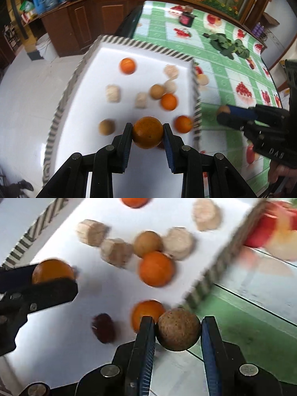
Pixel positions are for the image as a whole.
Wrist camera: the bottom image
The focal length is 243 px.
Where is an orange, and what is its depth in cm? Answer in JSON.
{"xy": [51, 270], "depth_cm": 16.6}
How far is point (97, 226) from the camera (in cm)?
26.0
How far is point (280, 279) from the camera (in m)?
0.191
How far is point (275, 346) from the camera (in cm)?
16.7
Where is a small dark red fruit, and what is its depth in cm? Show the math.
Pixel: (104, 326)
Opposite edges: (95, 316), (114, 342)
Apparent size = √((114 - 95)² + (342 - 316)²) = 32 px
True size ≈ 2.9 cm
Depth = focal length · true size / apparent size = 243 · 2.9 / 32 = 22.0 cm
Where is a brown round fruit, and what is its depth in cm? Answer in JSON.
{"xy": [178, 328], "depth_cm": 11.2}
